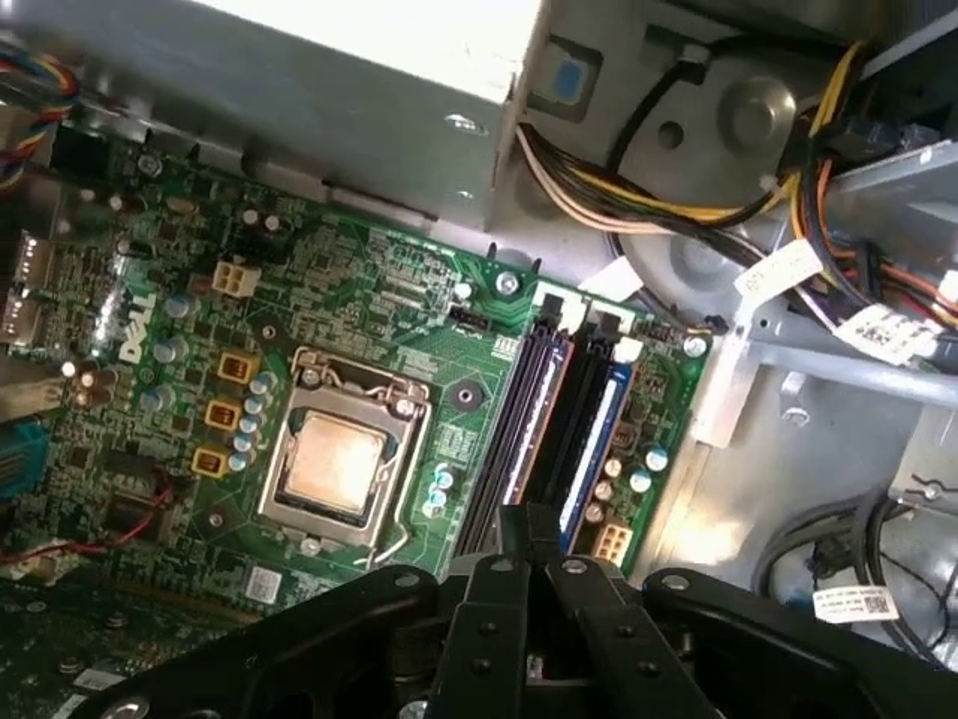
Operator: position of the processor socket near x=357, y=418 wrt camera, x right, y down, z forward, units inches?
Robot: (-1.7, 0.7, 8.4)
